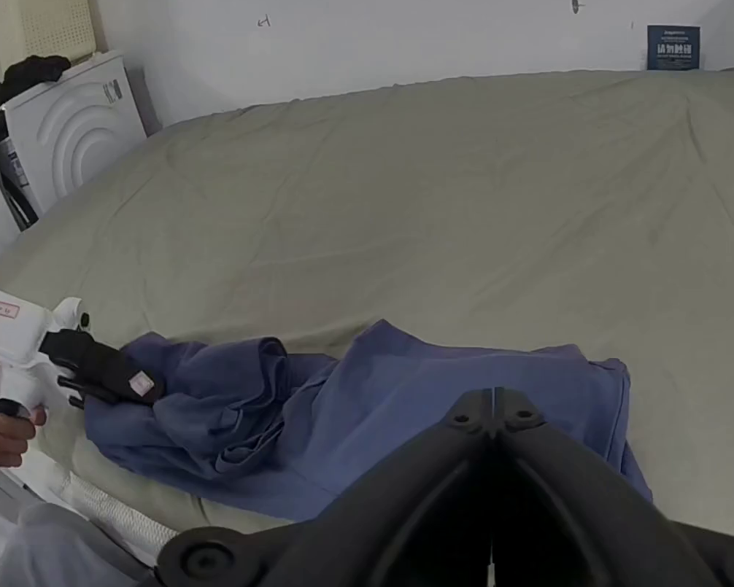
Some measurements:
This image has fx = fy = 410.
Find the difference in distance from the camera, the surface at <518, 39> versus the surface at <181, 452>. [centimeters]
68
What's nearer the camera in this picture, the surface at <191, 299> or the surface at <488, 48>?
surface at <191, 299>
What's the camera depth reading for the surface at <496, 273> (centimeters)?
38
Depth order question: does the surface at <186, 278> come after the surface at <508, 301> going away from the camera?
Yes.
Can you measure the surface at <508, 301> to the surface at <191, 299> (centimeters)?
36
